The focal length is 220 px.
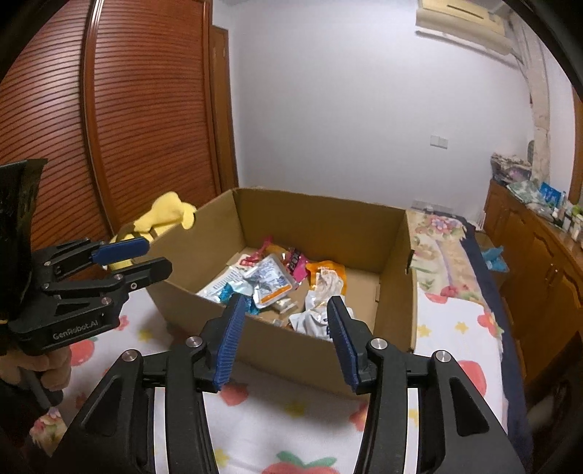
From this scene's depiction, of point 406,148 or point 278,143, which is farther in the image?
point 278,143

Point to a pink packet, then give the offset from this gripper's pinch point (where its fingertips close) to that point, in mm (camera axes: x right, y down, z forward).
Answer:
[296, 264], offset (19, 4, 259)

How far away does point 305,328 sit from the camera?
9.88 inches

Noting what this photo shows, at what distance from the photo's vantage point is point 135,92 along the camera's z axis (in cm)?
61.4

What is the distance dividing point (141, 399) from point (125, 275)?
111mm

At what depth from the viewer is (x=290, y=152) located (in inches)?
79.74

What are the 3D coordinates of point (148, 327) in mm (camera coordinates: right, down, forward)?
(-213, 134, 283)

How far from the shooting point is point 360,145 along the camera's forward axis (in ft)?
5.689

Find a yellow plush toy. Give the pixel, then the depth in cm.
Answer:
[163, 215], 67.0 cm

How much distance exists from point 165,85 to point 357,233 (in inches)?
41.09

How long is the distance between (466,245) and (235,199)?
1149 millimetres

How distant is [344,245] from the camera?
36.5 centimetres

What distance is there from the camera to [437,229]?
1026 millimetres

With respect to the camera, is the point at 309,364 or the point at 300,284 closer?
the point at 309,364

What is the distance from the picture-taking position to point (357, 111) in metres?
1.584

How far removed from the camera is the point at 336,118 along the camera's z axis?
5.526 feet

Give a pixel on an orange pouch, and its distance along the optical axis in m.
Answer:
(328,273), 0.347 m

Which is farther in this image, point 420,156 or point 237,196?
point 420,156

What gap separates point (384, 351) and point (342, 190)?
2.084 m

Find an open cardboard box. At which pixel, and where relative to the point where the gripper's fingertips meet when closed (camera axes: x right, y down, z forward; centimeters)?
(328, 222), offset (6.9, -6.7, 22.9)

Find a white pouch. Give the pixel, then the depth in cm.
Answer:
[313,320], 24.9 cm

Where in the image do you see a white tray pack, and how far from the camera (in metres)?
[269, 279], 0.331 metres

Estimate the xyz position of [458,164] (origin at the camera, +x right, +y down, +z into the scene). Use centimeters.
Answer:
(149.7, -66.5, 142.1)
